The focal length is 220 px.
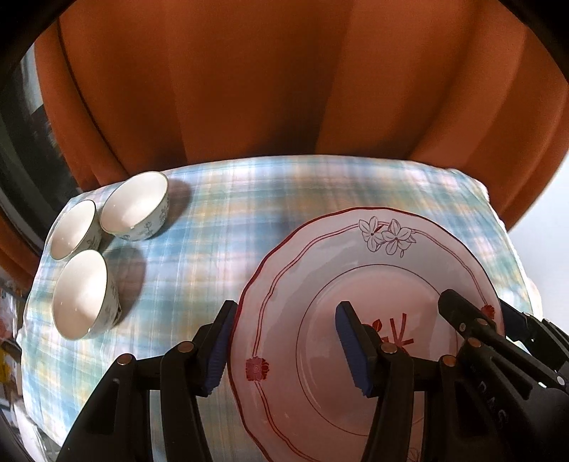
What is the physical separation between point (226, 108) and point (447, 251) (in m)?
0.372

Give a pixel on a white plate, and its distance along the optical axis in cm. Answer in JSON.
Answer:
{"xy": [356, 270], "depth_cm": 13.4}

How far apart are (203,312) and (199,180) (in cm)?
24.8

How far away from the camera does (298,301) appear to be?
0.119 metres

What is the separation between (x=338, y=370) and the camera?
110 millimetres

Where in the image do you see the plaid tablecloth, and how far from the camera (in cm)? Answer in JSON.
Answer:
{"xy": [249, 199], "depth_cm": 34.7}

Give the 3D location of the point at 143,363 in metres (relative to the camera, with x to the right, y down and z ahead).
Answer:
(-0.057, 0.046, 0.064)

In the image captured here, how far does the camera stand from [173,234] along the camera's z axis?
1.002 ft

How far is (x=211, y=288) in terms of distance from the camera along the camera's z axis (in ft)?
0.862

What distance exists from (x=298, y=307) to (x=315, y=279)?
19mm

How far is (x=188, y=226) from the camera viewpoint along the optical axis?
31.4cm

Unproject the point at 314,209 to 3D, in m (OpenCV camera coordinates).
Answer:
(0.044, -0.060, 0.340)

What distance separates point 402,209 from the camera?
1.151 ft

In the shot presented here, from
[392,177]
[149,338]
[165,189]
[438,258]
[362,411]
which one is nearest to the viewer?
[362,411]

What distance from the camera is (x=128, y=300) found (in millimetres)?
242

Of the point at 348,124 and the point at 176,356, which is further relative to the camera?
the point at 348,124

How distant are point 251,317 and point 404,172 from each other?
1.465ft

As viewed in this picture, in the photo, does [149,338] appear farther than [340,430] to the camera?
Yes

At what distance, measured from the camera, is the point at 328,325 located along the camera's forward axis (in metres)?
0.122
